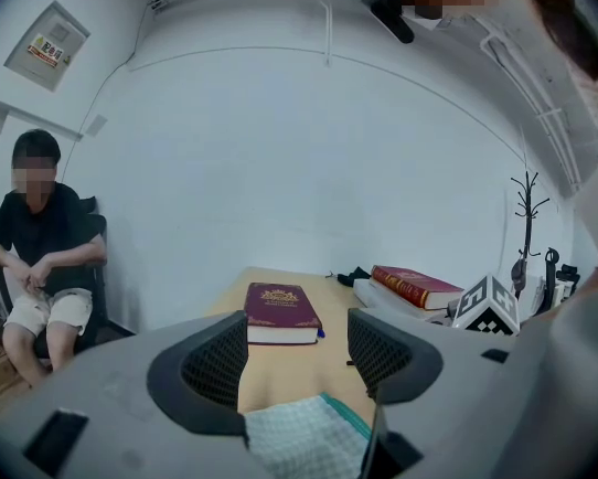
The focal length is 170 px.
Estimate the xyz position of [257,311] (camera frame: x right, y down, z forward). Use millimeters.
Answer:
(-86, 153, 333)

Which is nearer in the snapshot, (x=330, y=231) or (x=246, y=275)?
(x=246, y=275)

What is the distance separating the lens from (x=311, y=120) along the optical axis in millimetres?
747

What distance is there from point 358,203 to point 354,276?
0.366 metres

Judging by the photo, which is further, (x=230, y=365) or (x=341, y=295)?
(x=341, y=295)

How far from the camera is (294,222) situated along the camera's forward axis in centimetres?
79.7

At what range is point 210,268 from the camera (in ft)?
2.605

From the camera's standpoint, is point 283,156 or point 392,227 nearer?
point 283,156

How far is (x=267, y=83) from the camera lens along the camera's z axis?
70.2cm

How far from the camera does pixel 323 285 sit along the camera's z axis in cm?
68.8

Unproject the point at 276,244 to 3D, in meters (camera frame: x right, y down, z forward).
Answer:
(-0.109, 0.025, 0.804)

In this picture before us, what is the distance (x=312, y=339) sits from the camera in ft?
1.029

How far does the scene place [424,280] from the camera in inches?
16.96

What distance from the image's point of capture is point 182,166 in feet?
2.377

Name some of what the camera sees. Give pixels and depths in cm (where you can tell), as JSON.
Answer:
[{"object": "red book", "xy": [413, 286], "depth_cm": 38.2}, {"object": "pencil pouch", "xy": [303, 445]}, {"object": "seated person", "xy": [45, 246]}, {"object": "maroon book", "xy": [278, 310], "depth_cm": 35.2}]

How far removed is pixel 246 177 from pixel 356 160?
56.6cm

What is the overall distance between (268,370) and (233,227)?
0.670m

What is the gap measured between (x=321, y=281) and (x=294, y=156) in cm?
61.2
